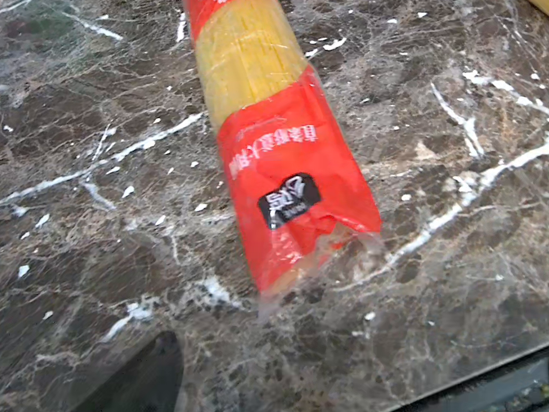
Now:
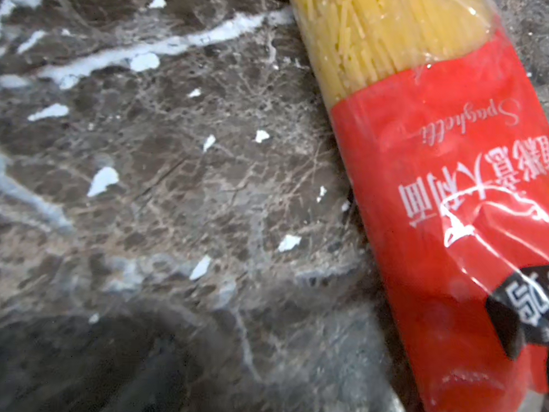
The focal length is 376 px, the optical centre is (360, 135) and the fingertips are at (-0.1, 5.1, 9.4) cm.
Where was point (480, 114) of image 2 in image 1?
[265, 122]
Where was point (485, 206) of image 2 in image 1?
[258, 161]
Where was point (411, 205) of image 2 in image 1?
[233, 170]
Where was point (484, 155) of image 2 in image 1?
[258, 139]
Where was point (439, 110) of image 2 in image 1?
[244, 126]
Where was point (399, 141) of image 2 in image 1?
[229, 144]
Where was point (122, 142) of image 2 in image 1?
[136, 176]
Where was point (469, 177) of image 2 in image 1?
[251, 150]
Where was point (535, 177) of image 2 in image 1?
[285, 143]
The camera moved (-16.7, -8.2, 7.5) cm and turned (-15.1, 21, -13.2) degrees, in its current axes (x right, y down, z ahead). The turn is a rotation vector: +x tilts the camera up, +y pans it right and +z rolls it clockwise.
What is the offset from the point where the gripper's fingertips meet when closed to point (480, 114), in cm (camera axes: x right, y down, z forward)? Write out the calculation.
Match in image 1: (265, 122)
Lens distortion: small
Without the rotation = (265, 122) rotated by (15.1, -21, 13.2) degrees = (104, -40)
Shift in x = 104 - 480 = -376 px
Pixels from centre = 104 - 360 = -256 px
Depth = (focal length * move right - pixels from centre * move ahead) / shift = (376 * (-16.7) - (-256) * 7.5) / (-376) = (-6279.2 - (-1920)) / (-376) = -4359.2 / (-376) = 11.6 cm
Right of the camera = (x - centre x) * depth / focal length = (480 - 360) * 11.6 / 376 = 3.7 cm
Down from the camera = (y - centre y) * depth / focal length = (114 - 135) * 11.6 / 376 = -0.6 cm
From the fingertips = (right, down, depth) - fingertips = (3.7, -0.6, 11.6) - (-0.1, 5.1, 9.4) = (3.8, -5.7, 2.2) cm
Between the fingers? no
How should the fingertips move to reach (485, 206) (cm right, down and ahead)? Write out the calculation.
Match in image 1: (258, 161)
Lens distortion: small
Without the rotation = (258, 161) rotated by (15.1, -21, 13.2) degrees = (88, 7)
Shift in x = 88 - 485 = -397 px
Pixels from centre = 88 - 360 = -272 px
Depth = (focal length * move right - pixels from centre * move ahead) / shift = (376 * (-16.7) - (-272) * 7.5) / (-397) = (-6279.2 - (-2040)) / (-397) = -4239.2 / (-397) = 10.7 cm
Right of the camera = (x - centre x) * depth / focal length = (485 - 360) * 10.7 / 376 = 3.6 cm
Down from the camera = (y - centre y) * depth / focal length = (206 - 135) * 10.7 / 376 = 2.0 cm
From the fingertips = (right, down, depth) - fingertips = (3.6, 2.0, 10.7) - (-0.1, 5.1, 9.4) = (3.7, -3.1, 1.3) cm
Between the fingers? no
